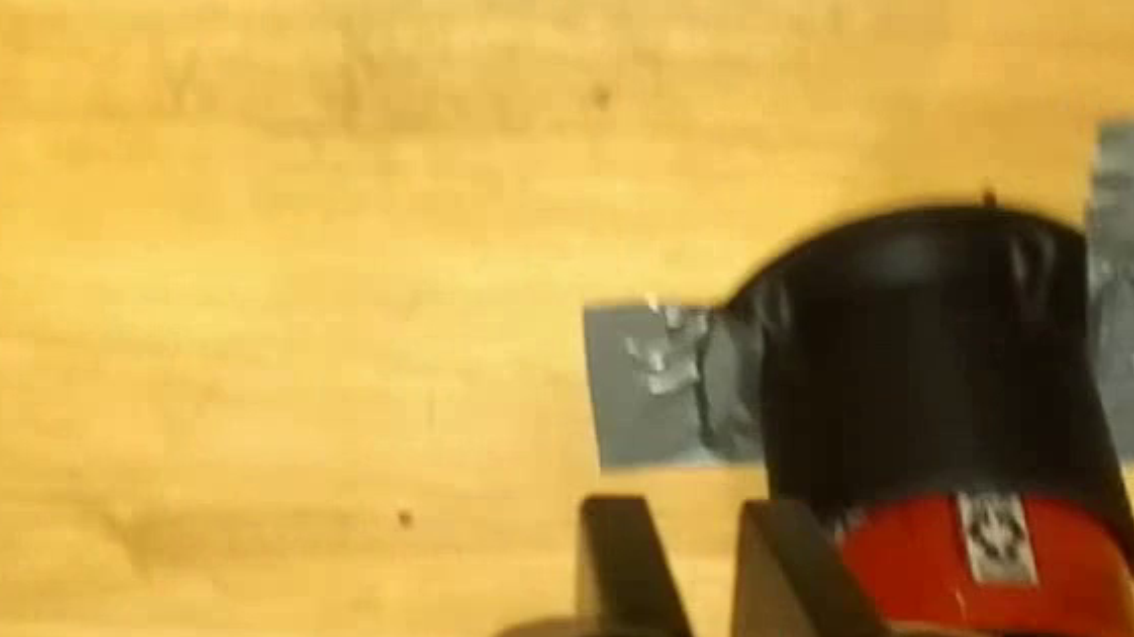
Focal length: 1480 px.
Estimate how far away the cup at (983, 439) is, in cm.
33.3
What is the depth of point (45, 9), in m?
0.310
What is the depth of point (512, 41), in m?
0.308
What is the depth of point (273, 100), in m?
0.326
